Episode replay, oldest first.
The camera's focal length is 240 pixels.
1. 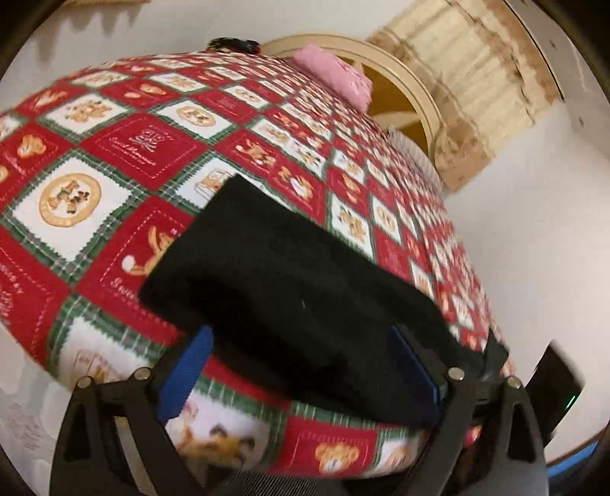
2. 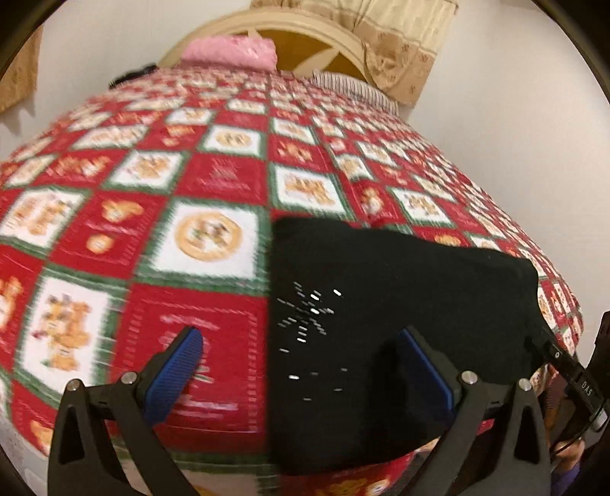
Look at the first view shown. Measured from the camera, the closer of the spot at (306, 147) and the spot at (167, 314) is the spot at (167, 314).
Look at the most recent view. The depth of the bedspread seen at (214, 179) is 22.3 cm.
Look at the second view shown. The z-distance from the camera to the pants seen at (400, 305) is 14.3 cm.
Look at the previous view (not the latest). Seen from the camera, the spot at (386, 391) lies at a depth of 16.1 cm.
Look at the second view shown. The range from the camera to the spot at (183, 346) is 9.1 cm.
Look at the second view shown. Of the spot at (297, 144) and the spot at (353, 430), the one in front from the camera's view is the spot at (353, 430).
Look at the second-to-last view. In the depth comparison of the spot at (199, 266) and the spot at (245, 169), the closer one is the spot at (199, 266).
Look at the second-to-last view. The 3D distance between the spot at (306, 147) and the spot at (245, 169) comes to 17.3 cm.
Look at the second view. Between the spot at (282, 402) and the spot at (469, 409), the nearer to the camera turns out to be the spot at (469, 409).
